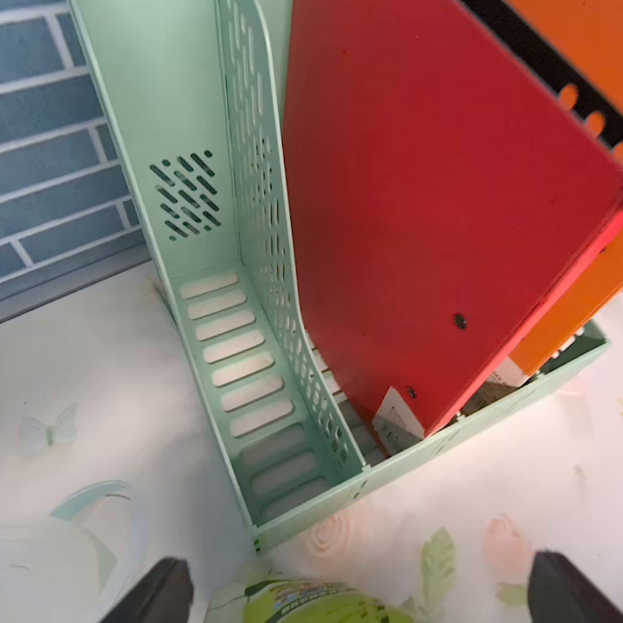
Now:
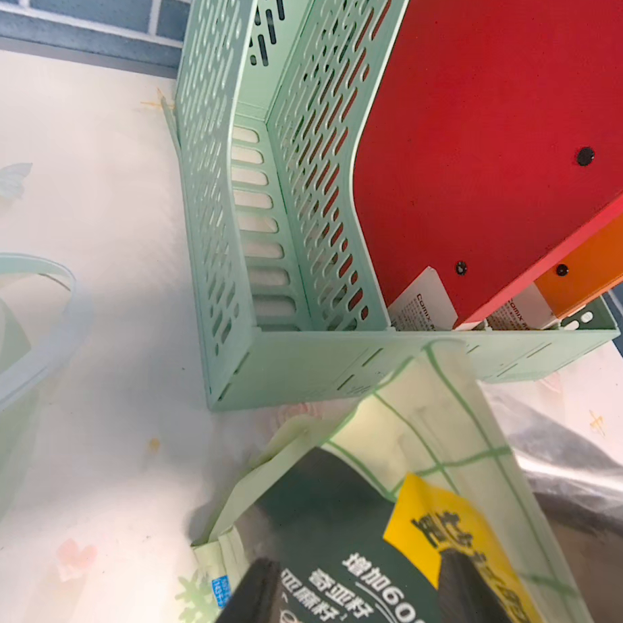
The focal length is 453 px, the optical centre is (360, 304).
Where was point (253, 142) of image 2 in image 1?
[234, 283]
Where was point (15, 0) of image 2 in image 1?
[22, 265]
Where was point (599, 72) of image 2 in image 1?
[449, 249]
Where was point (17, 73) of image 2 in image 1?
[43, 325]
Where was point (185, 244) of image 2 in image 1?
[203, 414]
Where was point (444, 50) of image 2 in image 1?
[341, 209]
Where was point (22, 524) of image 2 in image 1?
out of view
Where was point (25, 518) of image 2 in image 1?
out of view
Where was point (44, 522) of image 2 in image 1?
out of view
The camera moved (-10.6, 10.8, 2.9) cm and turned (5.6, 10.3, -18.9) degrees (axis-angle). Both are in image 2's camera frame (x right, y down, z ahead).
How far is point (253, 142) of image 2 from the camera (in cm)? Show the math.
In image 1: (234, 283)
Lens distortion: small, but non-square pixels can throw off triangulation
Depth by eye ≈ 40.7 cm
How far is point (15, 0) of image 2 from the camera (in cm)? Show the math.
In image 1: (22, 265)
Lens distortion: small, but non-square pixels can throw off triangulation
Depth by eye ≈ 34.4 cm
